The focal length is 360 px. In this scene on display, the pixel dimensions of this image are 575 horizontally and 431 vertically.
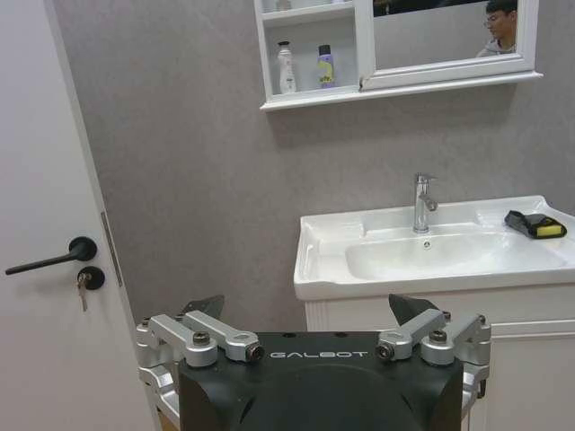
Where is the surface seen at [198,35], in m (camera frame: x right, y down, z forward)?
(-0.288, -0.582, 1.106)

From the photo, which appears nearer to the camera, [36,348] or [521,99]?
[36,348]

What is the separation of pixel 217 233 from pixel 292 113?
49.6 cm

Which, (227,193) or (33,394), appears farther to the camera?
(227,193)

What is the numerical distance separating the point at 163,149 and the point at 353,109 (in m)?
0.654

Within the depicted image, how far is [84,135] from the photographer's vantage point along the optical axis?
0.651m

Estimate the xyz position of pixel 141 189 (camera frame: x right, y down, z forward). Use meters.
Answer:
(-0.528, -0.106, 1.257)

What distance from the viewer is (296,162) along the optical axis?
1191mm

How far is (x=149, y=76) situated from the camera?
3.778 feet

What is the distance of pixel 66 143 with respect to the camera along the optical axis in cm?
65.1

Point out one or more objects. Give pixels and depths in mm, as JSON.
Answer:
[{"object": "white bottle", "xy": [286, 67], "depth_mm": 1043}, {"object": "chrome tap", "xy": [420, 201], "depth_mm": 1108}, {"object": "white washbasin", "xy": [314, 283], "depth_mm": 808}, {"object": "purple bottle", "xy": [325, 65], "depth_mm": 1022}, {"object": "black towel", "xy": [535, 225], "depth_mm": 982}, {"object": "cabinet", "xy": [314, 97], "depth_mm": 1027}]

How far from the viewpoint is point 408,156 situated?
115.9 cm

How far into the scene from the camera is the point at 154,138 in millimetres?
1204

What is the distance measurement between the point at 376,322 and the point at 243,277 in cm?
62.2

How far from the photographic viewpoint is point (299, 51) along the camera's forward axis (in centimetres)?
109.9

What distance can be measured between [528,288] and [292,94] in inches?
30.88

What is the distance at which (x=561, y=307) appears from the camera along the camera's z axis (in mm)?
773

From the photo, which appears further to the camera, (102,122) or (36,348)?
(102,122)
